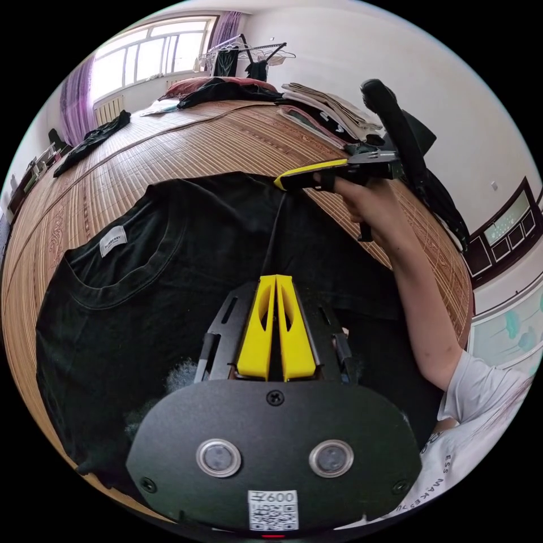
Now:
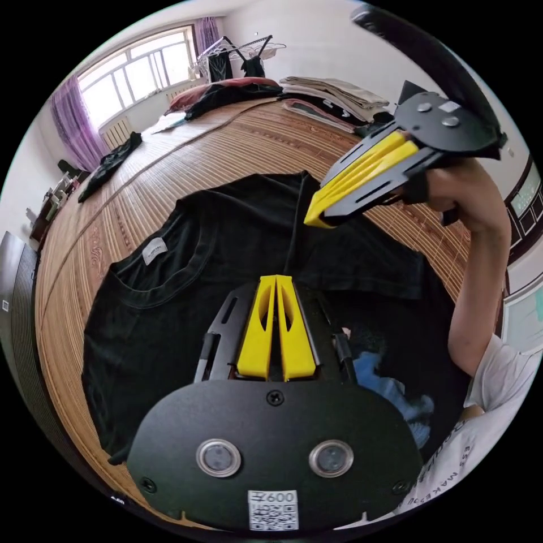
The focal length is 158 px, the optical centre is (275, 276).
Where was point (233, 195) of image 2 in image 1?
[211, 190]
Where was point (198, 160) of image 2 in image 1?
[180, 148]
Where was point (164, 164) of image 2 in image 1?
[144, 148]
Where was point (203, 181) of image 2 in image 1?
[181, 171]
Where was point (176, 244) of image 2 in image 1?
[138, 236]
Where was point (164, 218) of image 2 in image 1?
[130, 205]
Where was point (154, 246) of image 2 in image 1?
[113, 235]
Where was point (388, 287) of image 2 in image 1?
[365, 307]
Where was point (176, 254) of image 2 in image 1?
[135, 248]
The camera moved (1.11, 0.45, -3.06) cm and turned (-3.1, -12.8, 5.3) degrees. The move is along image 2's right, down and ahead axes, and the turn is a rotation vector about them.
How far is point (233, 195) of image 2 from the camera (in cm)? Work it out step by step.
Same point in image 1: (211, 190)
Lens distortion: too large to triangulate
Depth ≈ 29.6 cm
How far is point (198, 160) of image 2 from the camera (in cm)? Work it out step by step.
Same point in image 1: (180, 148)
Lens distortion: too large to triangulate
Depth ≈ 36.8 cm
